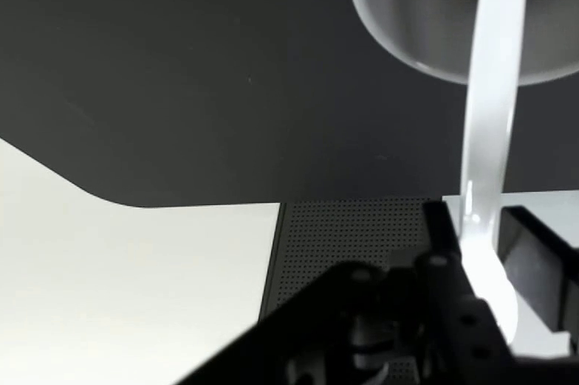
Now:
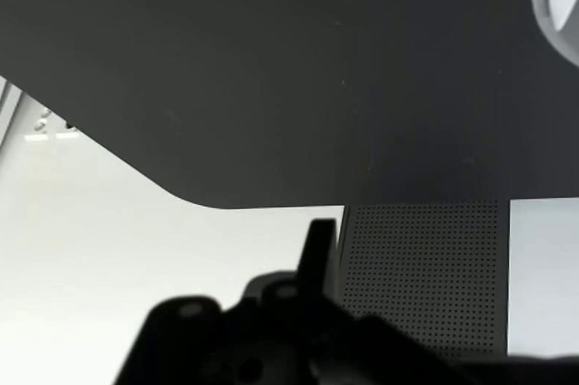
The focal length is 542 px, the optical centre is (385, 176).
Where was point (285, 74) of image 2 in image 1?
[187, 70]
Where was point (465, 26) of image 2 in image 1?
[358, 25]
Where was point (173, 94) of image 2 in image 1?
[73, 89]
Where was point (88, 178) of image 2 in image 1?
[12, 178]
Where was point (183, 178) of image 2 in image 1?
[95, 175]
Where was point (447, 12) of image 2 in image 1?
[339, 11]
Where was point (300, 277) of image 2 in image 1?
on the gripper
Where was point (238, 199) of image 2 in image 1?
[155, 197]
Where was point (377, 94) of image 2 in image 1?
[281, 90]
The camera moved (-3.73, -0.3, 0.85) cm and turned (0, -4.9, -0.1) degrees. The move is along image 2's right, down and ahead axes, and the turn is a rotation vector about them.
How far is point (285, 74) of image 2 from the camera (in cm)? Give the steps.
Same point in image 1: (187, 70)
Lens distortion: small
With the camera's turn undone = (187, 70) rotated by (0, 4.9, 0.1) degrees = (238, 73)
Disparity in x = 238 - 285 = -47 px
Pixels from centre = 238 - 385 = -147 px
Depth = (focal length * move right - pixels from centre * move ahead) / disparity = (542 * (-3.73) - (-147) * 0.85) / (-47) = (-2021.66 - (-124.95)) / (-47) = -1896.71 / (-47) = 40.4 cm
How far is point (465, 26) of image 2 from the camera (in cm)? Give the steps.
Same point in image 1: (358, 25)
Lens distortion: small
With the camera's turn undone = (358, 25) rotated by (0, 4.9, 0.1) degrees = (405, 25)
Disparity in x = 405 - 465 = -60 px
Pixels from centre = 405 - 385 = 20 px
Depth = (focal length * move right - pixels from centre * move ahead) / disparity = (542 * (-3.73) - 20 * 0.85) / (-60) = (-2021.66 - 17) / (-60) = -2038.66 / (-60) = 34.0 cm
